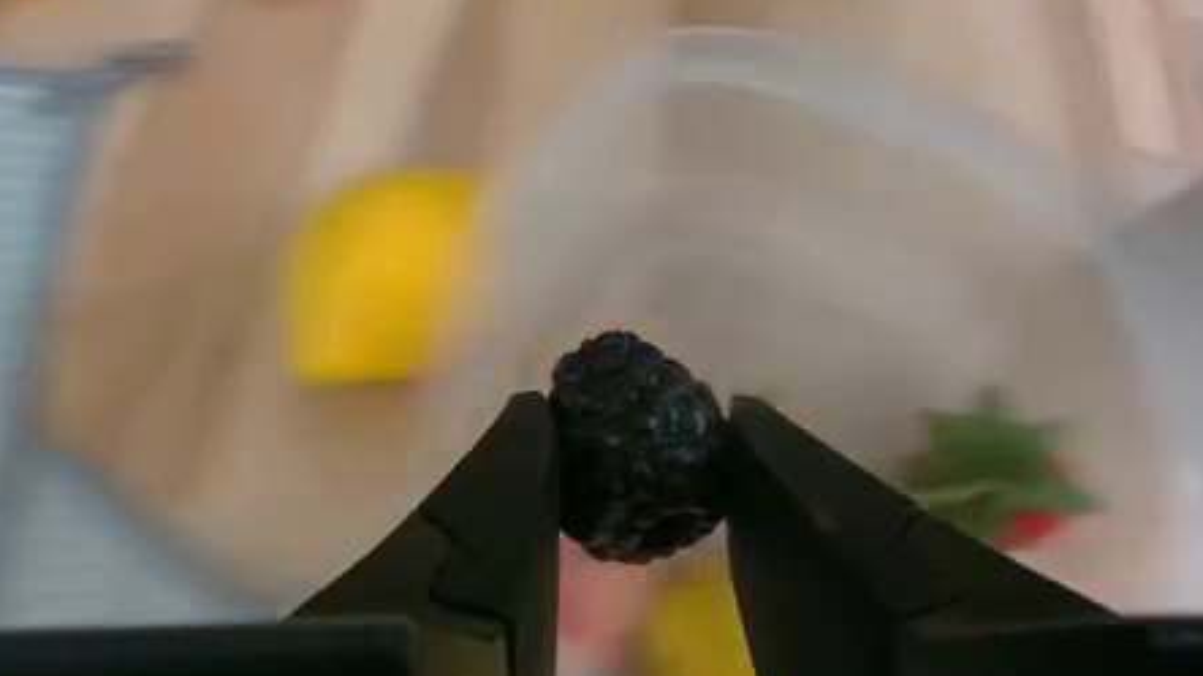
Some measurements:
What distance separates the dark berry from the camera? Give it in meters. Approximately 0.098 meters
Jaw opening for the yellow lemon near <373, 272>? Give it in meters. Approximately 0.036 meters
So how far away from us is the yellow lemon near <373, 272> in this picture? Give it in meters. Approximately 0.178 meters
